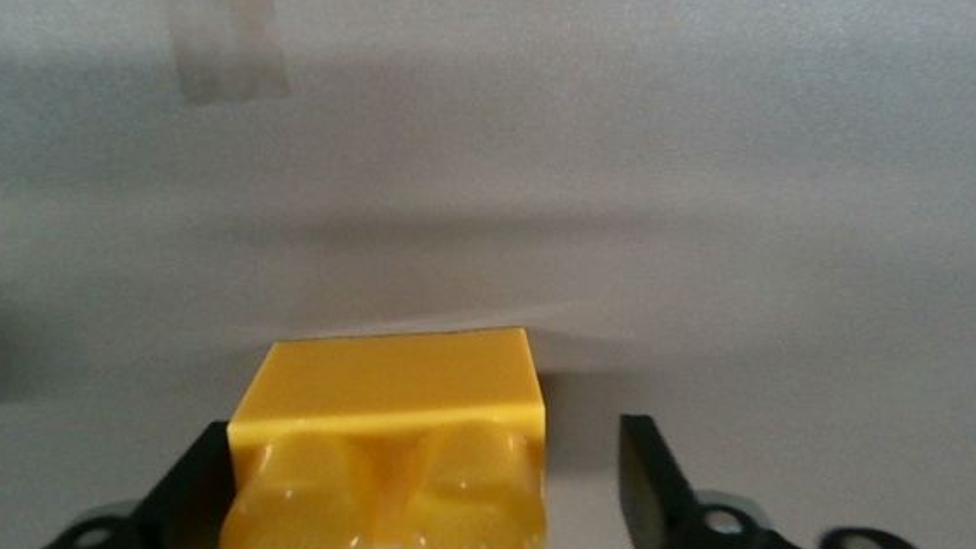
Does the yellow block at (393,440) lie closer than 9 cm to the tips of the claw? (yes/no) Yes.
